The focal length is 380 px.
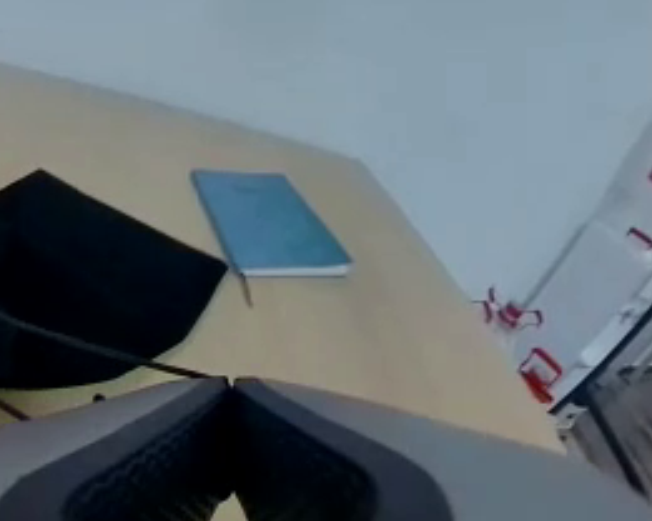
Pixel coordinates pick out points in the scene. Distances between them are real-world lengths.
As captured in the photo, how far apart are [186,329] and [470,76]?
0.864 m

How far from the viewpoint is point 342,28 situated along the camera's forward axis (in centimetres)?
69.5

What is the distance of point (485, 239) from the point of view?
1.192 meters

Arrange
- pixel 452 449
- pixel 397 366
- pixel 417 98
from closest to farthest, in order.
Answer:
1. pixel 452 449
2. pixel 397 366
3. pixel 417 98

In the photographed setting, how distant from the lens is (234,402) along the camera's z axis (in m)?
0.102

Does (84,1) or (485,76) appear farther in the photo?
(485,76)

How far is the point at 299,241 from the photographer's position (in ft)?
1.467

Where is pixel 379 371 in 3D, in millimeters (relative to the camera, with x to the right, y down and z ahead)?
(51, 103, 360)

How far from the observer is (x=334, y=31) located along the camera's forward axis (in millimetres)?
694

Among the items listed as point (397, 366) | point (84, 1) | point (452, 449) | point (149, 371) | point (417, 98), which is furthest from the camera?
point (417, 98)

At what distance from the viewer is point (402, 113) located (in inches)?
33.63

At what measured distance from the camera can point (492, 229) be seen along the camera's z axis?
1176 millimetres

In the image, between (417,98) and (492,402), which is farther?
(417,98)

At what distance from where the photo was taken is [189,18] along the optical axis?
599 millimetres

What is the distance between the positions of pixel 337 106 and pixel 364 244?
409 mm

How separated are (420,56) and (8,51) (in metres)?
0.894

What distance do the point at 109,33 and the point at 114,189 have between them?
1.434 feet

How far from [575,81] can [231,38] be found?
0.928 metres

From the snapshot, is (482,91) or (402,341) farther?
(482,91)

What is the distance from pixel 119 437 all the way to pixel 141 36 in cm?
76.6

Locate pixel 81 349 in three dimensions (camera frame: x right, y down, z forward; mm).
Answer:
(-162, 67, 226)

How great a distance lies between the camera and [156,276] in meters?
0.310

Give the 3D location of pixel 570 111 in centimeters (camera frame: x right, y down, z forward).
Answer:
(71.5, -38.9, 98.5)
